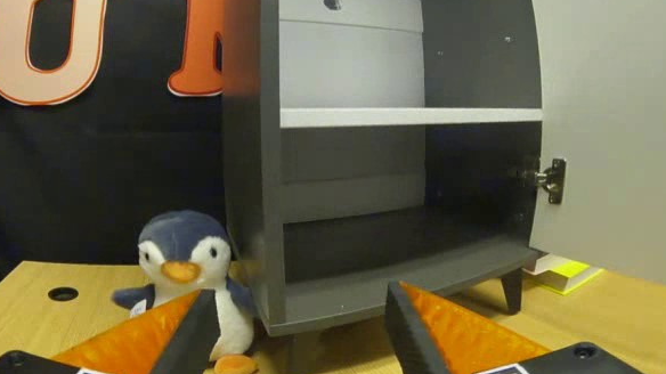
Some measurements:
Operator: Please report the distance between the lens and the plush penguin near (189, 277). (Unit: inches) A rough figure will do. Return JSON.
Robot: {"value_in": 13}
Operator: Based on this photo, what's the distance between the point at (575, 46) and the plush penguin near (189, 277)? (Unit: inches) A rough figure will do. Return JSON.
Robot: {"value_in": 19}
Operator: Please report the distance between the lens and the point at (462, 159). (Unit: inches) A rough figure will do. Return JSON.
Robot: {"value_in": 22}
Operator: If I'm looking through this camera, how far away is the point at (451, 351)? (Unit: inches) A rough figure will do. Return JSON.
Robot: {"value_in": 4}
Operator: Guess how far the point at (575, 46) is from the lens. (Unit: inches) A rough figure will do. Return JSON.
Robot: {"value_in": 13}
Operator: how far is it the point at (462, 159) to the point at (358, 31)
(Unit: inches) A rough figure will do. Return JSON.
Robot: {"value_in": 11}
Operator: hey which is further back, the point at (284, 67) or the point at (339, 302)
Return JSON.
Robot: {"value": "point at (284, 67)"}
